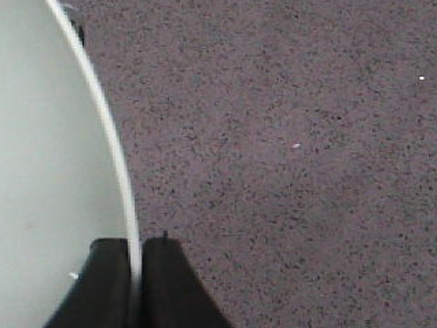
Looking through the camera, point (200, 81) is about 49.2 centimetres away.
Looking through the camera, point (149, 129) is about 46.2 centimetres away.
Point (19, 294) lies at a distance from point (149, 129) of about 31.8 centimetres.
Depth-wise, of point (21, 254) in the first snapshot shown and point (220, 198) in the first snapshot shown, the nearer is point (21, 254) in the first snapshot shown.
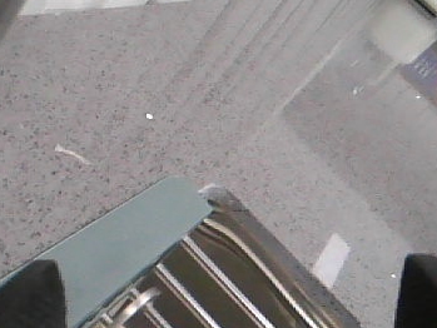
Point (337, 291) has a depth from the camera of 45.0 centimetres.
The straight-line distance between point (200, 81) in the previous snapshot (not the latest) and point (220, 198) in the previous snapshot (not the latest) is 9.7 centimetres.
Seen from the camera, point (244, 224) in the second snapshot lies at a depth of 45.2 centimetres.
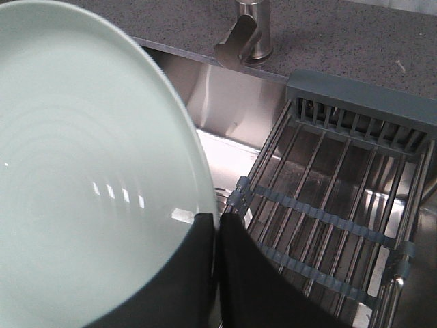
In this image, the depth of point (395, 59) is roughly 44.3 centimetres.
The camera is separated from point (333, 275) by 38.4 centimetres.
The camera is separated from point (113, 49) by 15.4 centimetres.
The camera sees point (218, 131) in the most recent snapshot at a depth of 65.0 centimetres.
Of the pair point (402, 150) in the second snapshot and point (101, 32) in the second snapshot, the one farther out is point (402, 150) in the second snapshot.
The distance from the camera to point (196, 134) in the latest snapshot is 13.5 centimetres.
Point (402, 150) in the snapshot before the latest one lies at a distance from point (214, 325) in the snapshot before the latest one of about 46.7 centimetres.
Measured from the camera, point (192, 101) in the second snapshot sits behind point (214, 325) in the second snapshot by 12.9 centimetres.
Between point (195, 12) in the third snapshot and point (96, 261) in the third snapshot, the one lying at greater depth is point (195, 12) in the third snapshot.
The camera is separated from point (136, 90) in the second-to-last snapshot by 46.3 centimetres.
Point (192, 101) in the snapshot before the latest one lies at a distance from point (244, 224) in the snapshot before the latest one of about 11.9 centimetres.
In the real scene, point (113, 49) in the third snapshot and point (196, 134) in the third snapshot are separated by 5.9 centimetres, point to point.
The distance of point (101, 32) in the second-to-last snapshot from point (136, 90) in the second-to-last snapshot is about 6.5 centimetres.
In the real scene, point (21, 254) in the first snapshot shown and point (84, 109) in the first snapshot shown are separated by 3.8 centimetres, point to point.
